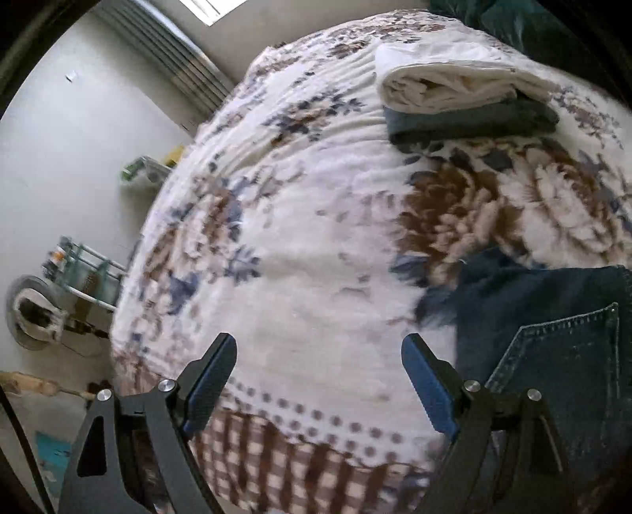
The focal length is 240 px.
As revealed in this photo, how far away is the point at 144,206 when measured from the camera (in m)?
1.448

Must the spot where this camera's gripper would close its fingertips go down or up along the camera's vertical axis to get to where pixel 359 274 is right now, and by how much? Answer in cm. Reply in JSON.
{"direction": "up", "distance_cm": 2.9}

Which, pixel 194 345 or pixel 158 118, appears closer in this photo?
pixel 194 345

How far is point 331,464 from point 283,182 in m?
0.407

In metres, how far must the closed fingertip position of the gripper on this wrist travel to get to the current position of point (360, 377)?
0.122

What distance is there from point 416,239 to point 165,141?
2178 mm

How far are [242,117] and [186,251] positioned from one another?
47.1cm

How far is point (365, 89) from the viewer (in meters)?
0.412

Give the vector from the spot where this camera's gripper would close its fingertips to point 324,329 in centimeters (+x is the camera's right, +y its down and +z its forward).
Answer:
(0.7, 3.1, 12.7)

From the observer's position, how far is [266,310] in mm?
301

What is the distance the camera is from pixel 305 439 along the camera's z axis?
0.213m

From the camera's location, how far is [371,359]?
0.222m

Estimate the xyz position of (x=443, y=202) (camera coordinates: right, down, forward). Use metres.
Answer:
(0.149, -0.079, 0.253)

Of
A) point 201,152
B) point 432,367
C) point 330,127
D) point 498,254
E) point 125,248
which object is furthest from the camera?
point 125,248

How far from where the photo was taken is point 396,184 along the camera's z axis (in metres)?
0.292

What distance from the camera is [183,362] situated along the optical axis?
334 mm

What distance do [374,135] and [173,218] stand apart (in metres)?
0.523

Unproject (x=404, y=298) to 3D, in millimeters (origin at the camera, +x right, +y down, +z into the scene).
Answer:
(88, 30, 233)

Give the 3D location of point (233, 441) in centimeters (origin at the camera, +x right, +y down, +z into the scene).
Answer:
(-10.8, 22.2, 24.1)

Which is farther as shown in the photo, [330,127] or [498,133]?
[330,127]

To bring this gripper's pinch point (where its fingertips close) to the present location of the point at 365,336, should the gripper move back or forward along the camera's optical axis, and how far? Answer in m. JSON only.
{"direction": "forward", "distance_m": 0.104}

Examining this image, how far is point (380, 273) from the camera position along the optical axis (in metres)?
0.257

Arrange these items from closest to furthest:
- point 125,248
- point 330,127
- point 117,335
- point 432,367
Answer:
point 432,367 < point 330,127 < point 117,335 < point 125,248

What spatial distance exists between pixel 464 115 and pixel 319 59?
673mm

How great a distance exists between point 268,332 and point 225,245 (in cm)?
18.8

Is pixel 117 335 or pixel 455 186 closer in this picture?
pixel 455 186

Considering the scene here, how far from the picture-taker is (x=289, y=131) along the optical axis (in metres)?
0.453
